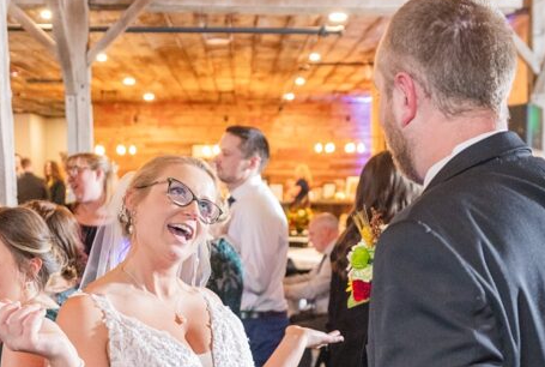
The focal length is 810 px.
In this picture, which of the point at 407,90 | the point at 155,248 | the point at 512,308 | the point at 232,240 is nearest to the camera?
the point at 512,308

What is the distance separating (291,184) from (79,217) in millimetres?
11435

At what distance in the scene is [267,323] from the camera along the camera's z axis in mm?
4005

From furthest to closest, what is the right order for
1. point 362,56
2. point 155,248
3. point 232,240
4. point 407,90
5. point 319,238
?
point 362,56
point 319,238
point 232,240
point 155,248
point 407,90

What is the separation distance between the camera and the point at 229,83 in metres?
13.5

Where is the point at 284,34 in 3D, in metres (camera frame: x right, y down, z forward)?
(0.14, -1.63, 9.10)

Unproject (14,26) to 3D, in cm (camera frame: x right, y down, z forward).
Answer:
(-283, -170, 929)

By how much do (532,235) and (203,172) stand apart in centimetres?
99

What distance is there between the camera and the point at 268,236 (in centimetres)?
405

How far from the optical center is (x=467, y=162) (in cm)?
112

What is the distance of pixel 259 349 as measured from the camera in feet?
12.9

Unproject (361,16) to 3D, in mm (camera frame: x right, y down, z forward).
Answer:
(882, -1632, 8110)

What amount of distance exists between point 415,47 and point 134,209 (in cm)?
94

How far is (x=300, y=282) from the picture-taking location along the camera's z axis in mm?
4051

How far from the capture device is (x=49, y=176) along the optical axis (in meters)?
10.6

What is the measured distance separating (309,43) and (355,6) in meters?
2.05

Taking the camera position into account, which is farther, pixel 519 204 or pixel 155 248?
pixel 155 248

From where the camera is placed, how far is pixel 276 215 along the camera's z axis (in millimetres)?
4083

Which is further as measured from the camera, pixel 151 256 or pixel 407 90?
pixel 151 256

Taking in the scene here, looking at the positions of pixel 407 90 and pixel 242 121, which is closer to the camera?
pixel 407 90

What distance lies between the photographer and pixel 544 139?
7865 millimetres

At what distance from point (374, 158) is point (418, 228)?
1.64m

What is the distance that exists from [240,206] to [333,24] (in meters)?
4.94
